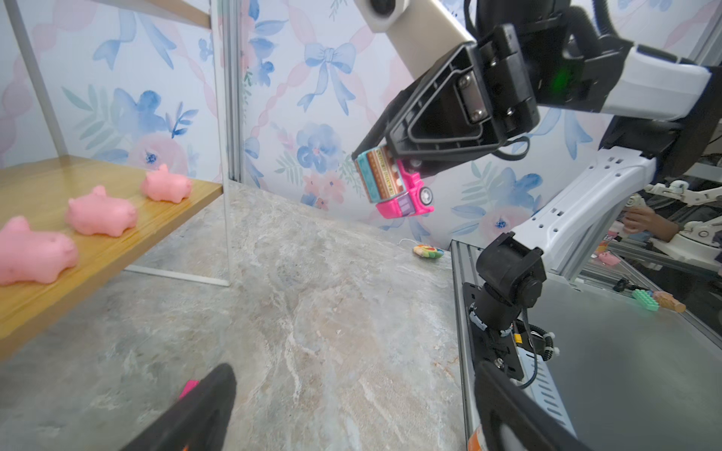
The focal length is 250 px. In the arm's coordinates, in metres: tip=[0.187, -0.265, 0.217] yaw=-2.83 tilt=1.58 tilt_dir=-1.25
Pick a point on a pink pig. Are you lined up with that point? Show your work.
Pink pig: pixel (96, 213)
Spot straight below the gripper: below the image
Gap right in the image ≈ -0.200 m
Gap up in the image ≈ 0.123 m
Image right, in the arm's axes = (cos(yaw), sin(yaw)) = (cos(-2.83), sin(-2.83)) = (-0.952, -0.307)
Image up, in the arm's axes = (-sin(yaw), cos(yaw)) = (0.307, -0.952)
Move = gap right × image right + gap up × image up = -0.200 × (-0.952, -0.307) + 0.123 × (0.307, -0.952) = (0.228, -0.056) m
New position = tip + move = (0.187, -0.265) + (0.228, -0.056) = (0.415, -0.321) m
Distance to move = √(0.228² + (-0.056)²) = 0.235 m
Lined up (within 0.02 m)? 0.235 ≥ 0.02, so no
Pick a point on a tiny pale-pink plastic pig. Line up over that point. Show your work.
Tiny pale-pink plastic pig: pixel (164, 185)
Spot straight below the gripper: below the image
Gap right in the image ≈ -0.197 m
Gap up in the image ≈ 0.197 m
Image right, in the arm's axes = (cos(yaw), sin(yaw)) = (cos(-2.83), sin(-2.83)) = (-0.952, -0.307)
Image up, in the arm's axes = (-sin(yaw), cos(yaw)) = (0.307, -0.952)
Move = gap right × image right + gap up × image up = -0.197 × (-0.952, -0.307) + 0.197 × (0.307, -0.952) = (0.248, -0.127) m
New position = tip + move = (0.187, -0.265) + (0.248, -0.127) = (0.435, -0.392) m
Distance to move = √(0.248² + (-0.127)²) = 0.279 m
Lined up already (within 0.02 m)? 0.279 ≥ 0.02, so no
